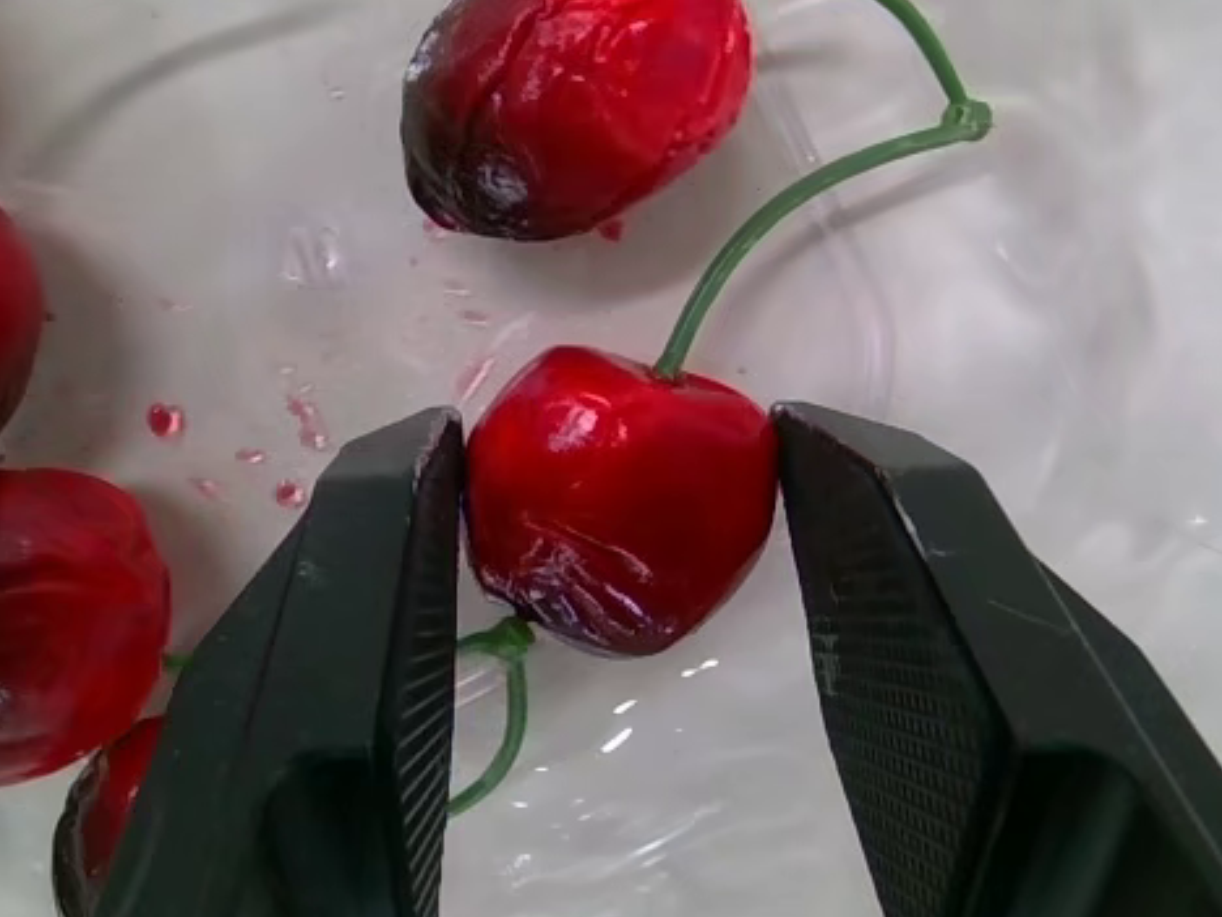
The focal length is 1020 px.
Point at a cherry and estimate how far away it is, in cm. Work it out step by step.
Pixel: (617, 497)
Edge pixels: (469, 470), (766, 542)
Apparent span = √((766 − 469)² + (542 − 470)²) = 306 px
Physical span ≈ 2.9 cm
Distance = focal length × physical span / apparent span = 1020 × 2.9 / 306 = 9.7 cm
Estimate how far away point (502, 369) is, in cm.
11.0
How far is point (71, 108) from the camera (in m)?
0.102
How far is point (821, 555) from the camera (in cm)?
9.0
